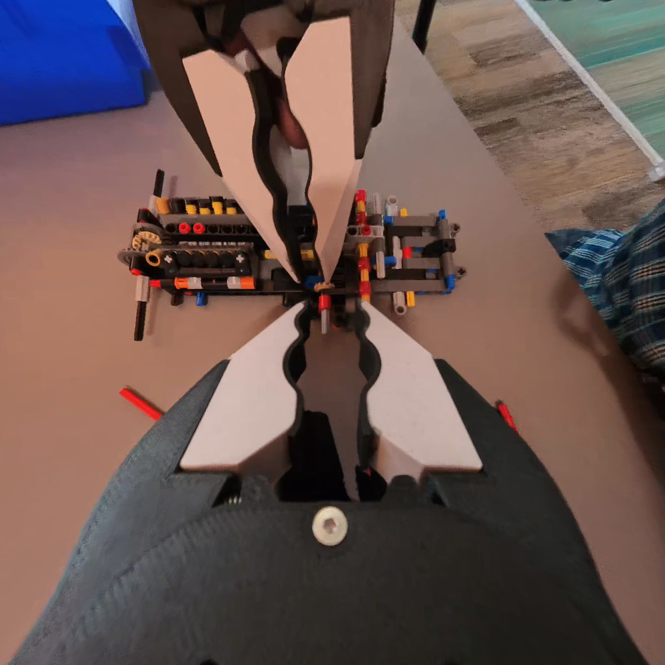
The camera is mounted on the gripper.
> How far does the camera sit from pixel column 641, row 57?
55.7 inches.
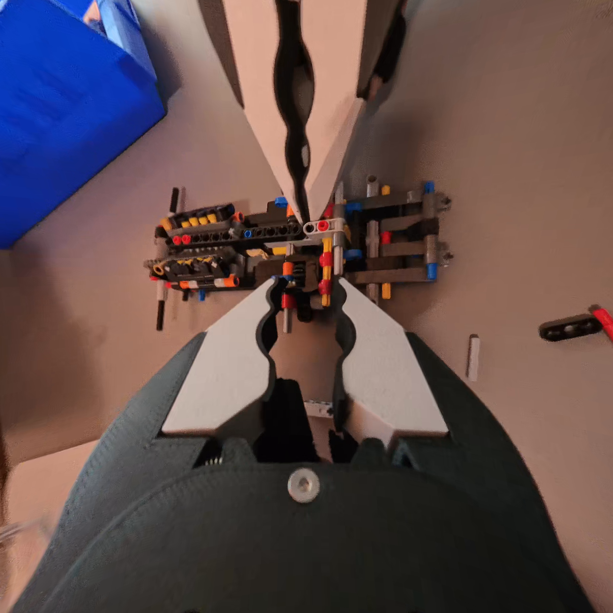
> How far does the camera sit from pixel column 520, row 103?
5.8 inches.
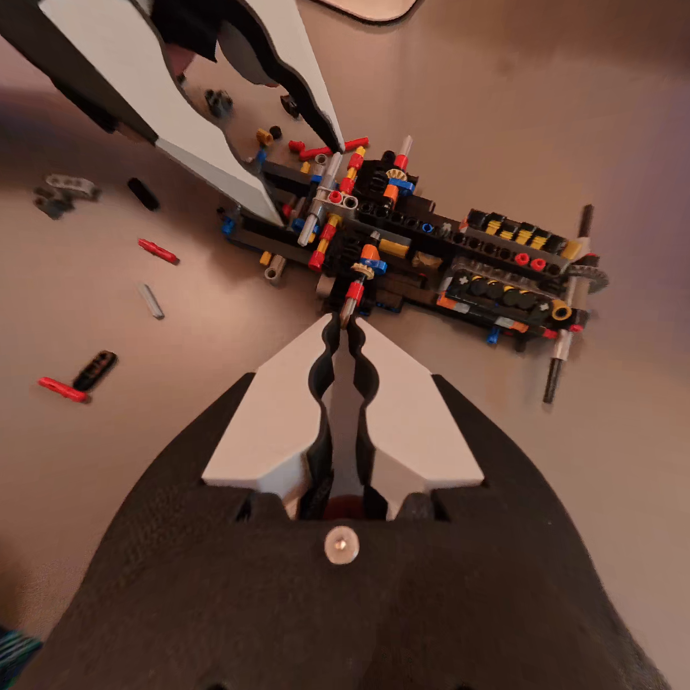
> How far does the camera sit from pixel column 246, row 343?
6.3 inches.
